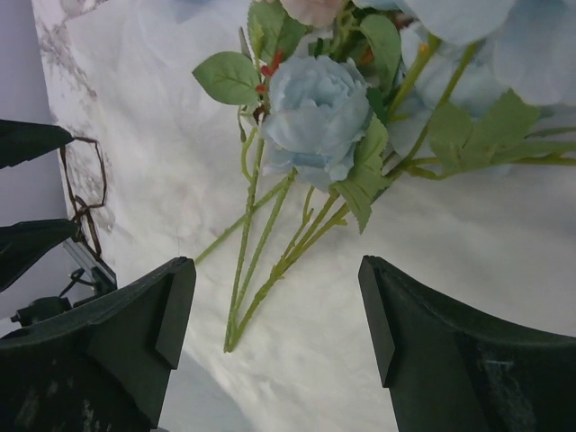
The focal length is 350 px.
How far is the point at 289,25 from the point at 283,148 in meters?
0.08

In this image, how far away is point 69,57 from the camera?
0.52 metres

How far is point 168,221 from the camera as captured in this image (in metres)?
0.43

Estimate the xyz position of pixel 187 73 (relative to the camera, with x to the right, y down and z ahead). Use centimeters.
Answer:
(-9.7, -13.6, 32.9)

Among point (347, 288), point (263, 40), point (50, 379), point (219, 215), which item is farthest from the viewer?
point (219, 215)

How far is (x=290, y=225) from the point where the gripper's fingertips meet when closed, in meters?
0.14

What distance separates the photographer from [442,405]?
0.241 ft

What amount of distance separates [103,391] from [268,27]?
189mm

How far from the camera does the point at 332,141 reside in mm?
141

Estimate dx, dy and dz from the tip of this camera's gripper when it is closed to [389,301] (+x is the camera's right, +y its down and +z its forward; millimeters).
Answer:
(37, 7, -37)

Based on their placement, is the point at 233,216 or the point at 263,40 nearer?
the point at 263,40

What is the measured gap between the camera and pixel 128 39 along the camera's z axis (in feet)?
1.28

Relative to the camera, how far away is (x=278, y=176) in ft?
0.91

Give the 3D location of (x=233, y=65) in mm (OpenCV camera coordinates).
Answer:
(-34, -91, 208)

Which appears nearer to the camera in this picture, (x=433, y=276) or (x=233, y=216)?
(x=433, y=276)

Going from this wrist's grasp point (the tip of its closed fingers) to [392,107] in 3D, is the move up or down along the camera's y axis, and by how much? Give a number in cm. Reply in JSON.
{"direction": "up", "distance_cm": 6.4}

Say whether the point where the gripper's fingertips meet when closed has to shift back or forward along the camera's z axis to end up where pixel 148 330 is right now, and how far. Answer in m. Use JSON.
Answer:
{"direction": "back", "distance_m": 0.047}

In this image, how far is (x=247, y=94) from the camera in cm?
21.8

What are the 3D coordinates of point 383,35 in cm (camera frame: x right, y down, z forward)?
(3.9, -7.8, 14.8)

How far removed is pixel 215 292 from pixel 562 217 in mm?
321

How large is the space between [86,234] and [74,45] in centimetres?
34.0

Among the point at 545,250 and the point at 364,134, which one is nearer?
the point at 364,134

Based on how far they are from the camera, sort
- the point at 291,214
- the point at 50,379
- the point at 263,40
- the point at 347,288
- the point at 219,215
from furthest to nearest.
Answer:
the point at 219,215 > the point at 291,214 > the point at 347,288 > the point at 263,40 > the point at 50,379

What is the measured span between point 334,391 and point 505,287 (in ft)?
0.57

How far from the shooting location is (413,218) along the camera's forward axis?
0.689 ft

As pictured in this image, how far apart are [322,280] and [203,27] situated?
23.4 cm

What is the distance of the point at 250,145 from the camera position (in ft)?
0.95
